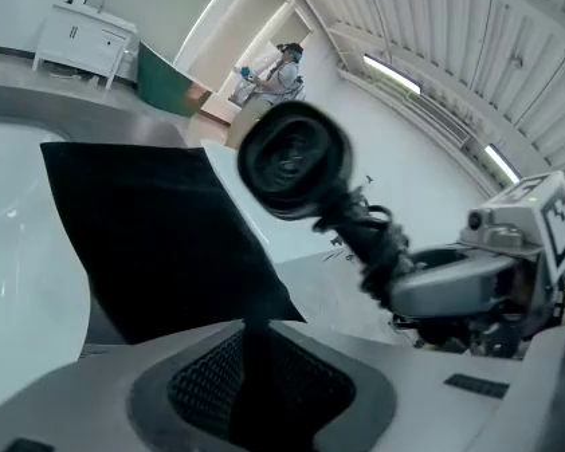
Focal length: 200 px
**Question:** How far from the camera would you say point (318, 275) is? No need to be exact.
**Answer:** It's roughly 83 in from the lens.

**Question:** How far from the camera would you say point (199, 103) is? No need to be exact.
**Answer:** It's roughly 106 in from the lens.

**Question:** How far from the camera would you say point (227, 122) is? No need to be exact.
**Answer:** It's roughly 154 in from the lens.

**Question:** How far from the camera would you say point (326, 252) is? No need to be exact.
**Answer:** It's roughly 42 in from the lens.

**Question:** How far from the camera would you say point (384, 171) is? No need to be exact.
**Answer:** It's roughly 162 in from the lens.

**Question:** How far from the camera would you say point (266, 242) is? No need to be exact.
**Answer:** It's roughly 27 in from the lens.

